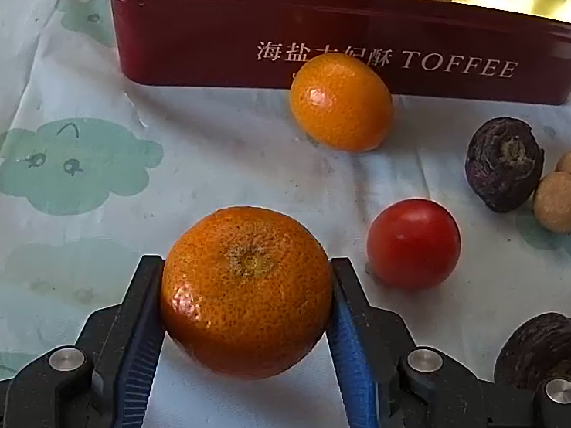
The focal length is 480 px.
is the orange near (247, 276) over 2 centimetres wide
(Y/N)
Y.
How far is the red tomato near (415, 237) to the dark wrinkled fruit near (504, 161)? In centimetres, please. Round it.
6 centimetres.
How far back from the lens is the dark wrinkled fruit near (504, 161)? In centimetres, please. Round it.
16 centimetres.
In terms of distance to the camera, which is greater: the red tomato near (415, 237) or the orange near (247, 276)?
The red tomato.
